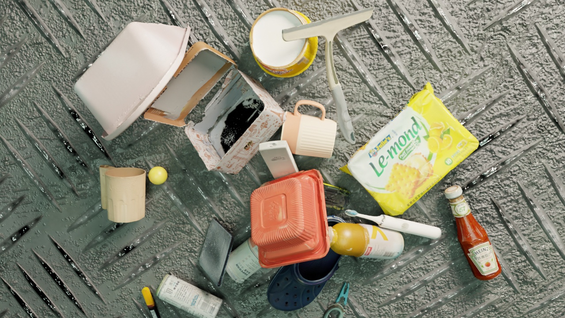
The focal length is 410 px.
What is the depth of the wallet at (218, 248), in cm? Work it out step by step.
Edge pixels: (212, 218), (219, 286)
Physical span ≈ 15.0 cm
Span in the image = √((219 - 212)² + (286 - 218)²) = 68 px
Distance from the camera = focal length · physical span / span in the image = 410 · 15.0 / 68 = 90.4 cm
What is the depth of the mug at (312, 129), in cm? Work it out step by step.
Edge pixels: (308, 100), (308, 156)
Physical span ≈ 11.4 cm
Span in the image = 156 - 100 = 56 px
Distance from the camera = focal length · physical span / span in the image = 410 · 11.4 / 56 = 83.5 cm
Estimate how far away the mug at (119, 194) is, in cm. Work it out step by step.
Edge pixels: (122, 167), (122, 222)
Physical span ≈ 12.4 cm
Span in the image = 222 - 167 = 55 px
Distance from the camera = focal length · physical span / span in the image = 410 · 12.4 / 55 = 92.4 cm
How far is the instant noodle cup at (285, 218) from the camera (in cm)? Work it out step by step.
Edge pixels: (290, 174), (289, 264)
Physical span ≈ 17.8 cm
Span in the image = √((290 - 289)² + (264 - 174)²) = 90 px
Distance from the camera = focal length · physical span / span in the image = 410 · 17.8 / 90 = 81.1 cm
